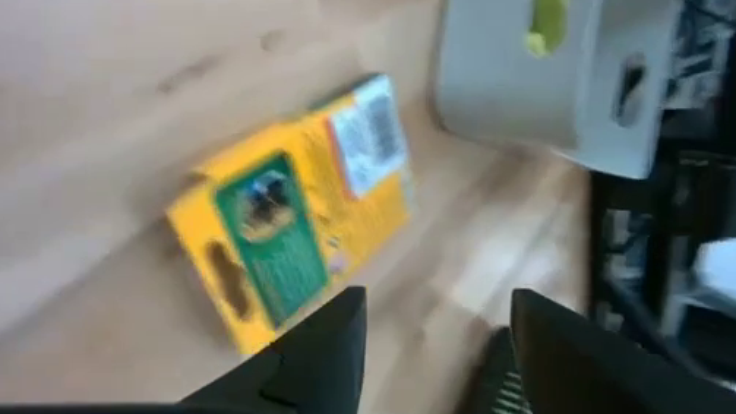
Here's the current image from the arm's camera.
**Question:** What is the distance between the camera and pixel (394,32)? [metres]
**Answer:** 0.225

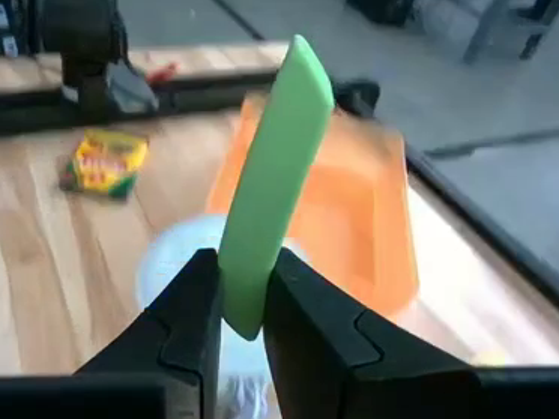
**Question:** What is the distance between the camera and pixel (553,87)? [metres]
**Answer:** 3.313

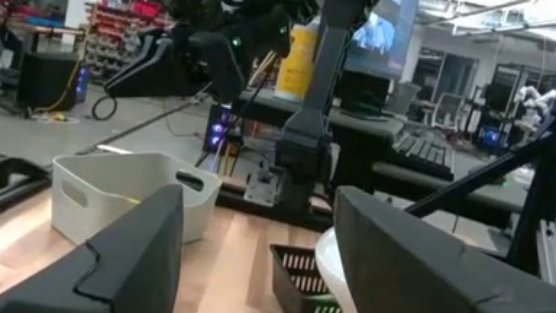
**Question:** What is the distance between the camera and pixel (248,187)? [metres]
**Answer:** 0.651

